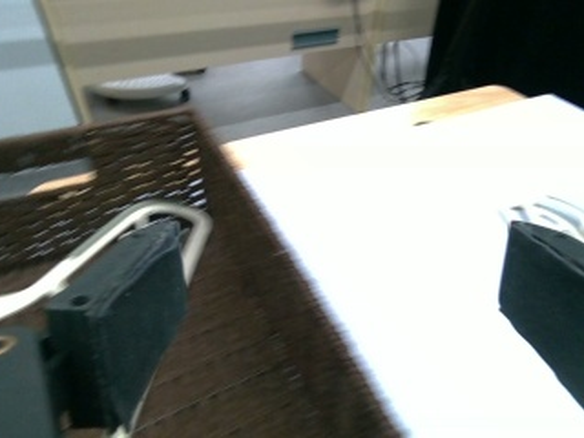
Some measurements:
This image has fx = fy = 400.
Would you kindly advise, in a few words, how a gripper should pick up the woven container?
Grip its rim gently, keeping it level.
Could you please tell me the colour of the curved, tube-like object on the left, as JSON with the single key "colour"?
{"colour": "white"}
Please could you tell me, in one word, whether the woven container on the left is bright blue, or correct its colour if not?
Brown
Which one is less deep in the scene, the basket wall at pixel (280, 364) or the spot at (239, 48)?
the basket wall at pixel (280, 364)
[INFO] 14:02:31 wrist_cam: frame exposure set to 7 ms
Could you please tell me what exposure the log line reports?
7 ms
